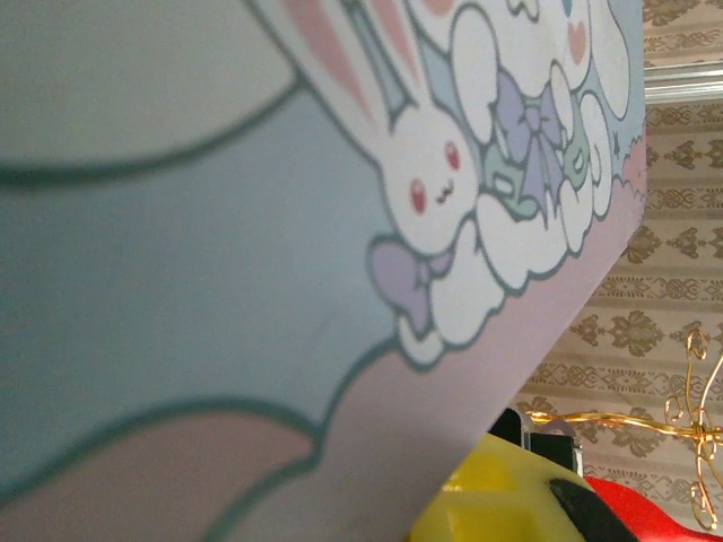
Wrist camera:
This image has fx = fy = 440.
Please verify whether the lens is less than 44 inches from the surface at [659, 404]. Return a boolean.

true

Less than 14 inches between the lens and the surface at [526, 395]? Return a boolean.

false

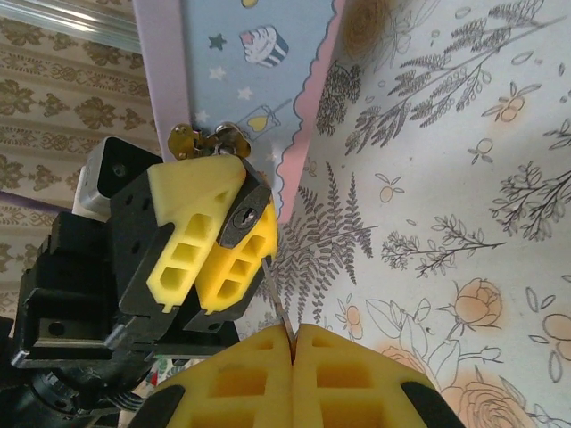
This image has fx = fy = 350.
Please verify whether the lens is less than 10 inches from the surface at [433, 167]. Return a boolean.

true

Less than 4.2 inches between the lens and the surface at [241, 141]? Return a boolean.

false

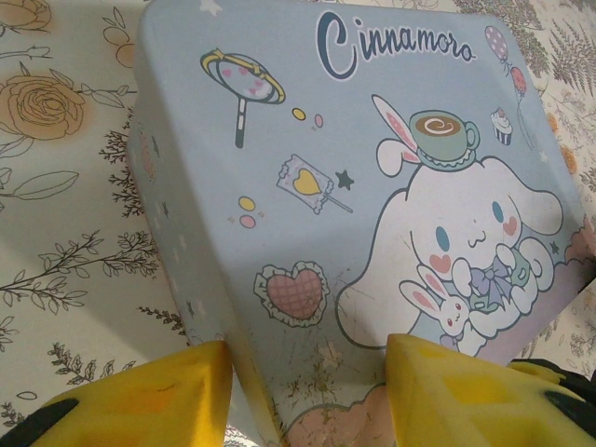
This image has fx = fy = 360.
Please verify whether the lens is less than 7 inches from the surface at [431, 126]. Return a boolean.

true

Less than 2 inches between the lens and the surface at [286, 198]? Return a boolean.

false

